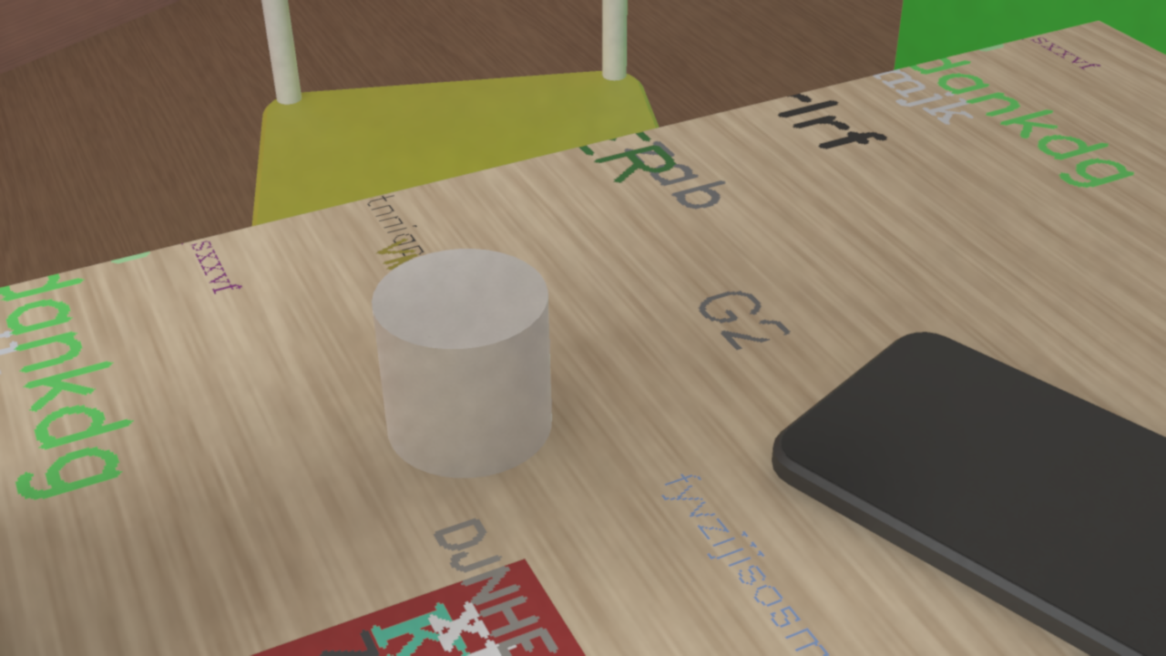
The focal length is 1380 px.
**what depth is the cylinder @ (x=465, y=361) at
[A] 33.5 centimeters
[B] 16.5 centimeters
[C] 68.1 centimeters**
A

**What's the depth to the surface at (x=974, y=546)?
[A] 32.4 centimeters
[B] 15.5 centimeters**
A

**Which is nearer to us in this shot, the surface at (x=644, y=246) or the surface at (x=1055, y=471)?
[A] the surface at (x=644, y=246)
[B] the surface at (x=1055, y=471)**
B

**Estimate the distance from the camera to the surface at (x=874, y=271).
[A] 22.8 centimeters
[B] 12.0 centimeters
[C] 6.3 centimeters
[D] 43.3 centimeters**
D

**Would the surface at (x=884, y=425) be more than 28 centimeters from the camera in this shot?
[A] No
[B] Yes**
B

